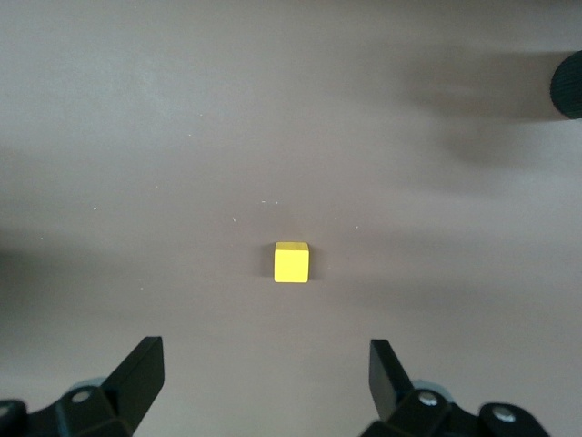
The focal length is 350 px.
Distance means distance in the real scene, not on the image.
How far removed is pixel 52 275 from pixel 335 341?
48.1cm

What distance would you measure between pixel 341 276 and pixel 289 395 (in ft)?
0.776

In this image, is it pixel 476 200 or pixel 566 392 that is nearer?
pixel 476 200

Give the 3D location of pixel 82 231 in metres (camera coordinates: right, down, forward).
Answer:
(-0.337, 0.019, 0.558)

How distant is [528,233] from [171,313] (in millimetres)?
596

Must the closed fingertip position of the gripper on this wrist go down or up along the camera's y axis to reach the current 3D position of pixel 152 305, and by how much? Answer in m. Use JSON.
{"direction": "down", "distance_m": 0.082}

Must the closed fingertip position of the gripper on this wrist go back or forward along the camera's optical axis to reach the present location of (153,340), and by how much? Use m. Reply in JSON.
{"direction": "back", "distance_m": 0.019}

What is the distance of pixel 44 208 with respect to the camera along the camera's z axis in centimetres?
55.1

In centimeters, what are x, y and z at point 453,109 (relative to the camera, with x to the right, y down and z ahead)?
(23.8, -16.4, 52.1)

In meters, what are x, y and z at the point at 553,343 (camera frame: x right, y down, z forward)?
(0.444, 0.211, 0.596)

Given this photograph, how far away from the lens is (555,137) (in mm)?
529

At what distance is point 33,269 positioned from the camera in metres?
0.570

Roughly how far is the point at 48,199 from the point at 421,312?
0.628 metres

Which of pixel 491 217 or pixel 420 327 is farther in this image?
pixel 420 327

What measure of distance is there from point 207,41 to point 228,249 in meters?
0.311

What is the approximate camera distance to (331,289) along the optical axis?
57.7 centimetres

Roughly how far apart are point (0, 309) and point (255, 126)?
0.526 meters

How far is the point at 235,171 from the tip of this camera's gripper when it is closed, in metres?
0.406

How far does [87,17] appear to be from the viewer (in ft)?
1.628

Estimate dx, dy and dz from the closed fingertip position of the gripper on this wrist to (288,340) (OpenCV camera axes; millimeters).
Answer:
(3, 145, 431)

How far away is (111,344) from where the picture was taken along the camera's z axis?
1.957 feet

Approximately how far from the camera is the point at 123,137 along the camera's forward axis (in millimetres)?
529

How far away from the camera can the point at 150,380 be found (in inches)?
5.42

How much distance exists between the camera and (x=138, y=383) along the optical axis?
12.6 centimetres

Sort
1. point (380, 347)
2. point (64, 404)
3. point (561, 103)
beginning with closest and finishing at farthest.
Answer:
point (64, 404)
point (380, 347)
point (561, 103)

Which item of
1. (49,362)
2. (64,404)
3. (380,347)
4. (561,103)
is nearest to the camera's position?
(64,404)

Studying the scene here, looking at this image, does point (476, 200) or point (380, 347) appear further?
point (476, 200)
